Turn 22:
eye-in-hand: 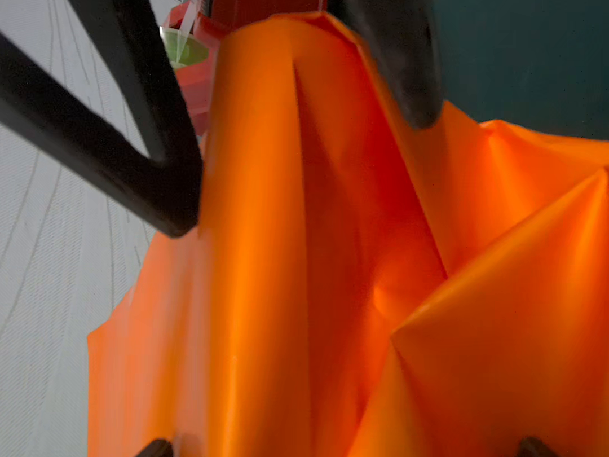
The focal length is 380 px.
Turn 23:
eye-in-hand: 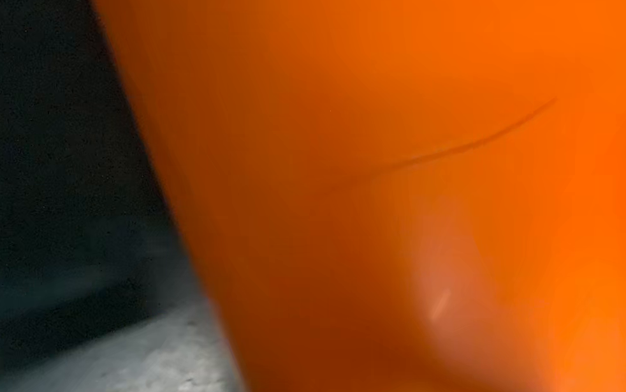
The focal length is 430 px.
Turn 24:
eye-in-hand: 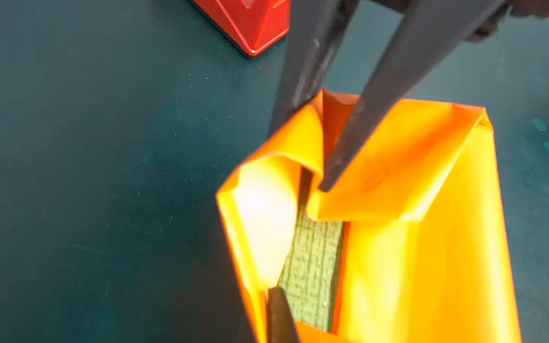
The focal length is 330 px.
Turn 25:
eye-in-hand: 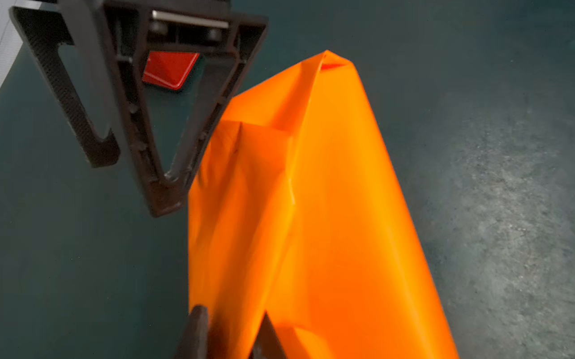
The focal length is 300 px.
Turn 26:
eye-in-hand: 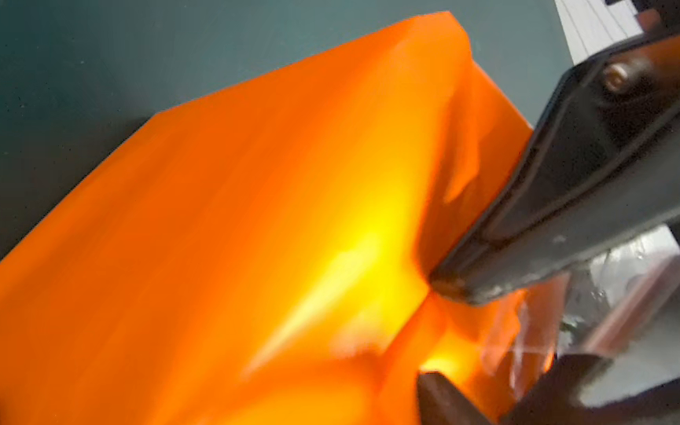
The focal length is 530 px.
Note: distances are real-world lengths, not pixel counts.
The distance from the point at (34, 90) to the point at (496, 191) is 146 mm.
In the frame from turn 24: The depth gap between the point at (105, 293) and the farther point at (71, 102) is 31 mm.
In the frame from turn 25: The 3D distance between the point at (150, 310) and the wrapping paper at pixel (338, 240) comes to 196 mm.
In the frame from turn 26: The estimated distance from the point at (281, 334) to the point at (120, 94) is 138 mm.
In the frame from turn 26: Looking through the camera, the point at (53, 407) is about 89 mm away.
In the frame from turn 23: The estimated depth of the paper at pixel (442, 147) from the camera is 60 mm.
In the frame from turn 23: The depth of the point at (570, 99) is 66 mm.
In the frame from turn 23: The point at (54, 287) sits 107 mm from the camera.
